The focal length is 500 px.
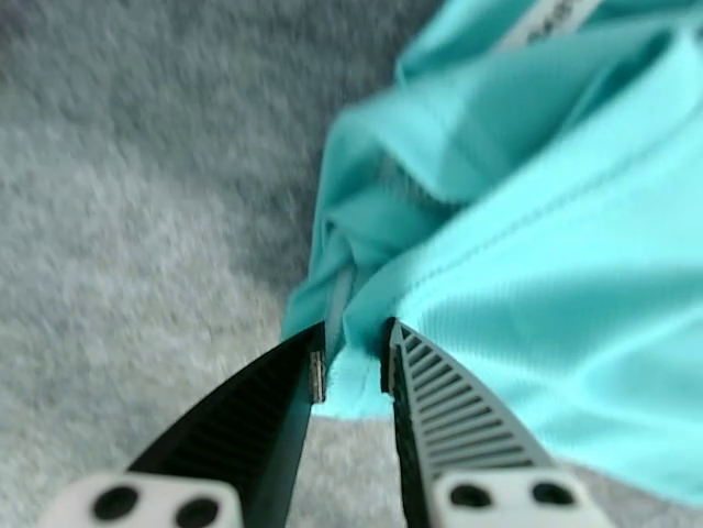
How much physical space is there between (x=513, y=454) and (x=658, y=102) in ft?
0.29

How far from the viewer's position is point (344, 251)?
5.33 inches

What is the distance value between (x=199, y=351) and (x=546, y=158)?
115 millimetres

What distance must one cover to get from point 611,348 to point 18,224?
0.17 metres

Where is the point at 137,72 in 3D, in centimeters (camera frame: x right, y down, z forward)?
(-5.0, -4.5, 12.1)

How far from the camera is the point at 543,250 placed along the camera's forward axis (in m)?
0.13

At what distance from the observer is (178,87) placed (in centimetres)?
12.2

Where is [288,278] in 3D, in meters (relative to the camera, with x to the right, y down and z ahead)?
(-0.016, 0.006, 0.148)

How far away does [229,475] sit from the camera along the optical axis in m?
0.08

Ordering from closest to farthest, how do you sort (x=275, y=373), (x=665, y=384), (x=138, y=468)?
(x=138, y=468)
(x=275, y=373)
(x=665, y=384)

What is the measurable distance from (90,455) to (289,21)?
0.535 ft

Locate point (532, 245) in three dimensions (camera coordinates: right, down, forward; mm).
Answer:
(49, -4, 131)

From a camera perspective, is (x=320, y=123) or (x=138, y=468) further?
(x=320, y=123)

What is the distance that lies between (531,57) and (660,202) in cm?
5.1

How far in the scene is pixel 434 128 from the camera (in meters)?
0.12

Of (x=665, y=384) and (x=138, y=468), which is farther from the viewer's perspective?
(x=665, y=384)

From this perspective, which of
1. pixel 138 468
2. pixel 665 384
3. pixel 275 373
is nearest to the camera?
pixel 138 468

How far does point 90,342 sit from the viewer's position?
0.16 meters

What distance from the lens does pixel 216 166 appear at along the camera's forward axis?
0.13 metres

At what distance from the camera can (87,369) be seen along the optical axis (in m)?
0.16

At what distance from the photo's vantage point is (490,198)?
123 millimetres

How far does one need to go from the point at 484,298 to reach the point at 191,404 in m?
0.10
